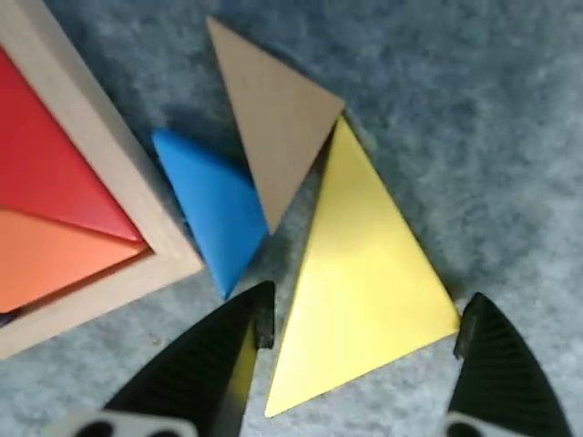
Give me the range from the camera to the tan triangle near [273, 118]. Around 9.2 centimeters
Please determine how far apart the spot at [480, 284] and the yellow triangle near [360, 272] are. Around 3.8 centimeters
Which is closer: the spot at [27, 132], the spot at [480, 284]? The spot at [27, 132]
